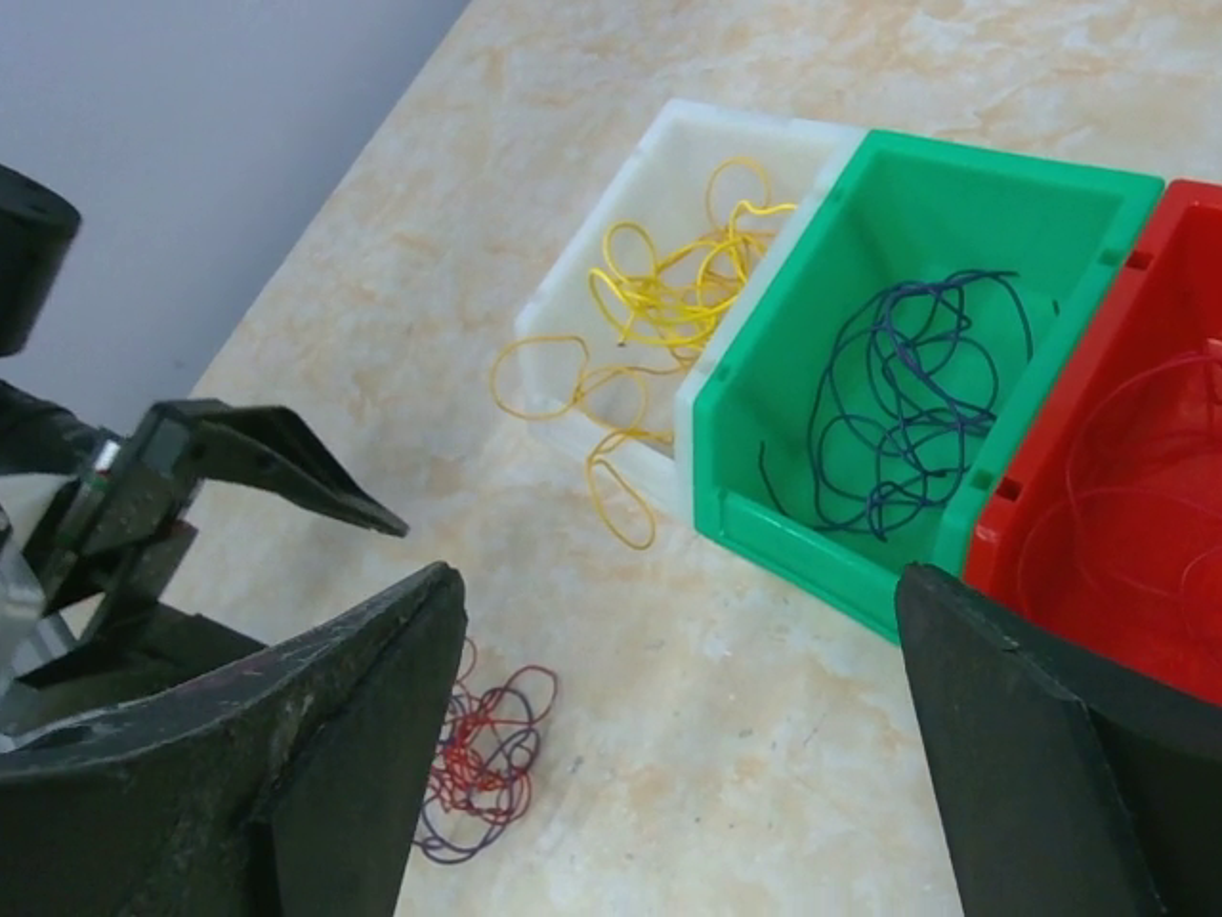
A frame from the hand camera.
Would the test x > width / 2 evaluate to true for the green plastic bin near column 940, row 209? Yes.
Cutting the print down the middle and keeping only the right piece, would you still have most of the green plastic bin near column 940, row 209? Yes.
